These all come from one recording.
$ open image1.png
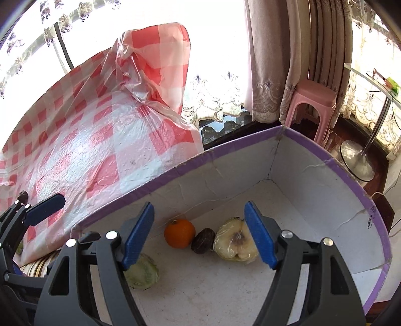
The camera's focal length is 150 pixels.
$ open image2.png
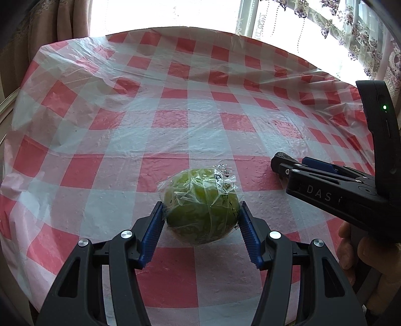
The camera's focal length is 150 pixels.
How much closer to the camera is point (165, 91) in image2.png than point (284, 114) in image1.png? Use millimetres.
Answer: 577 mm
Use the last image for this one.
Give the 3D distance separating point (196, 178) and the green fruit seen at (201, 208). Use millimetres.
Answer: 21 mm
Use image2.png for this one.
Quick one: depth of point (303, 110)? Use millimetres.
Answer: 383 mm
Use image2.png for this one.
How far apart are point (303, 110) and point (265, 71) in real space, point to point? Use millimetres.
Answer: 178 mm
